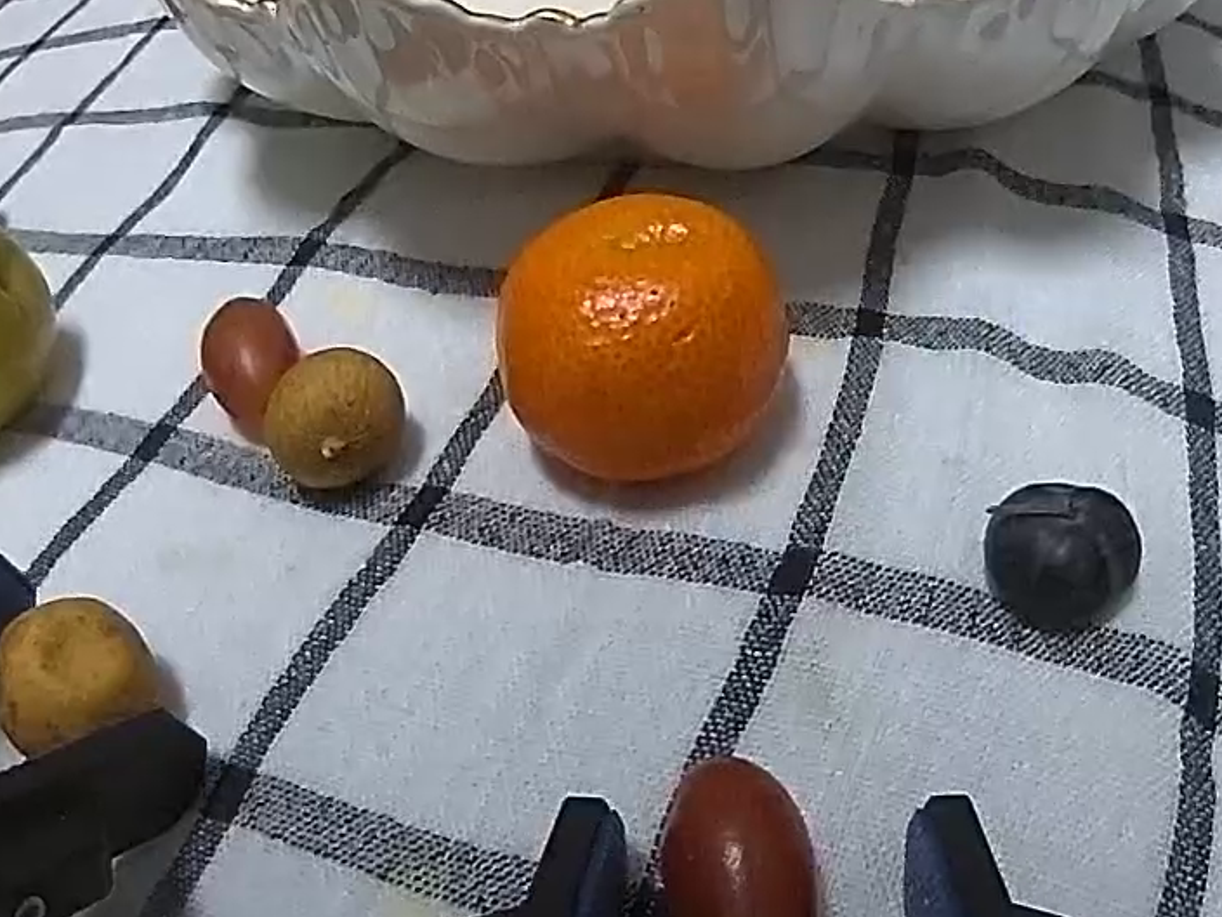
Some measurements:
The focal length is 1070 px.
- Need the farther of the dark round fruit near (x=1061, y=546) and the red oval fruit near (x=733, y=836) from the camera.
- The farther one is the dark round fruit.
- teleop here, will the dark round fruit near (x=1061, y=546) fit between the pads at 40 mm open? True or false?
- True
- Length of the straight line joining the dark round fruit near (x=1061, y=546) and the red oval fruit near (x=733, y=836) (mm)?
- I'd say 61 mm.
